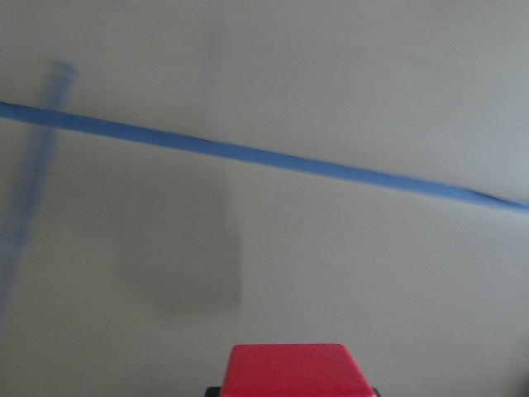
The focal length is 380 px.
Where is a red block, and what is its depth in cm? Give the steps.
Position in the image: (261, 370)
Edge pixels: (226, 370), (360, 370)
Apparent size = 360 - 226 = 134 px
Physical size ≈ 5.2 cm
Depth = focal length * physical size / apparent size = 380 * 5.2 / 134 = 14.7 cm
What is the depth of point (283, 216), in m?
0.251
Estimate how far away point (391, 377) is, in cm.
25.7
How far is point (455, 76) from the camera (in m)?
0.275
